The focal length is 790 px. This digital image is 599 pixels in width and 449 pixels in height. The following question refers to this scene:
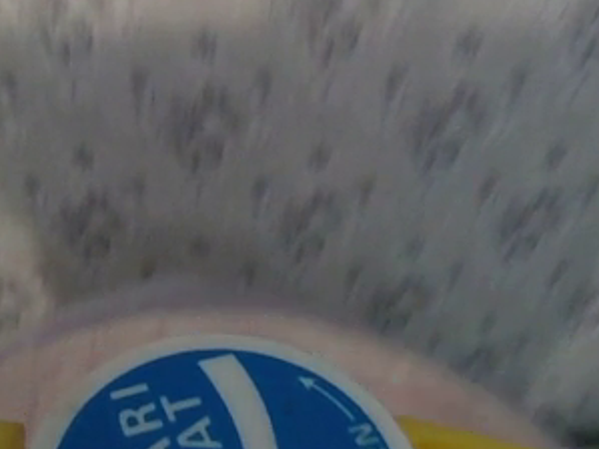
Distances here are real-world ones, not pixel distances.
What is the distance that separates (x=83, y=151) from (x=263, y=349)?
1.026 feet

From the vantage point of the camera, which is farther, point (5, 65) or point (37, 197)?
point (37, 197)

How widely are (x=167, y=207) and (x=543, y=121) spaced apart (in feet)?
0.618

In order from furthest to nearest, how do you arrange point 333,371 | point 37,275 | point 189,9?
point 37,275
point 189,9
point 333,371

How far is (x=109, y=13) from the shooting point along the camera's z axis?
1.052 ft

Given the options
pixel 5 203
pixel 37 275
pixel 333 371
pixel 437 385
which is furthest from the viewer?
pixel 37 275

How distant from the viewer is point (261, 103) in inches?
14.35

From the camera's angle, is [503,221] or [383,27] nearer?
[383,27]

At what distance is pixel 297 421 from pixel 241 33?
0.283 metres

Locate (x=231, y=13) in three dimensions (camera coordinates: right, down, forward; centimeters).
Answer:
(-2.9, -9.0, 32.8)

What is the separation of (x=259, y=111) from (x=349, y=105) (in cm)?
4.2

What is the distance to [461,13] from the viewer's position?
343 millimetres

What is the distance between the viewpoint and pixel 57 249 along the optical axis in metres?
0.418

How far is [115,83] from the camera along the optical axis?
346 millimetres

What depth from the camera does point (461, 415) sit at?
0.274 m

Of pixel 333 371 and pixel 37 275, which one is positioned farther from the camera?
pixel 37 275

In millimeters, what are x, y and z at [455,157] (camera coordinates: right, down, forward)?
(76, -34, 402)

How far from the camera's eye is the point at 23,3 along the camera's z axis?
12.29 inches

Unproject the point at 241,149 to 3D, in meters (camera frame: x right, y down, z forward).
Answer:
(-0.029, -0.037, 0.382)

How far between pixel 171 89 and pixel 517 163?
177 millimetres

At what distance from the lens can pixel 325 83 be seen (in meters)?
0.360

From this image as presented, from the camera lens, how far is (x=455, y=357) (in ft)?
1.710
